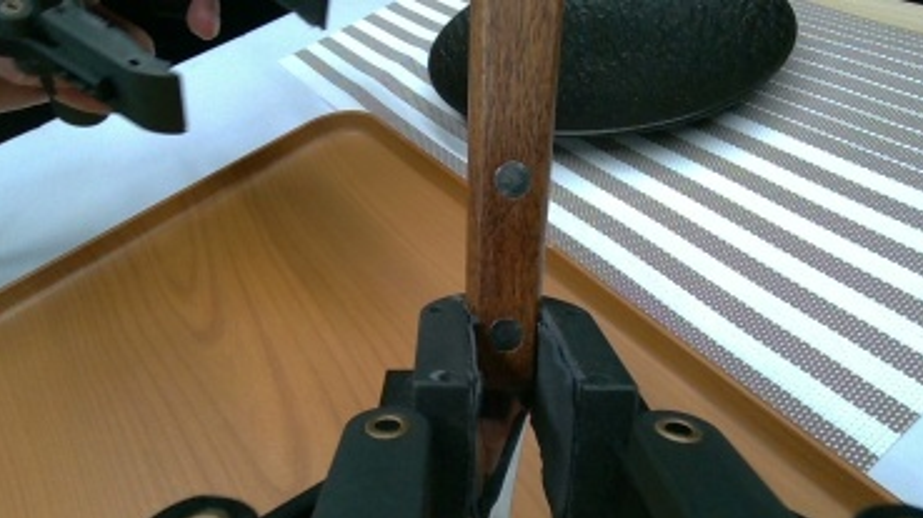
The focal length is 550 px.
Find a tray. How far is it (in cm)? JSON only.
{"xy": [158, 376], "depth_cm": 24.8}
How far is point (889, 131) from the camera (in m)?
0.264
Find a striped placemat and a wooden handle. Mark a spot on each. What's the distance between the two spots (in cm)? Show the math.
Striped placemat: at (774, 221), depth ≈ 24.2 cm
Wooden handle: at (516, 26), depth ≈ 7.7 cm
Gap in the image plane ≈ 13.7 cm
Depth gap = 24.2 - 7.7 = 16.5 cm
Distance = √(gap in the image plane² + depth gap²) = √(13.7² + 16.5²) = 21.4 cm
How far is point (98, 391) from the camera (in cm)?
24.9
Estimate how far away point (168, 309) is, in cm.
27.5
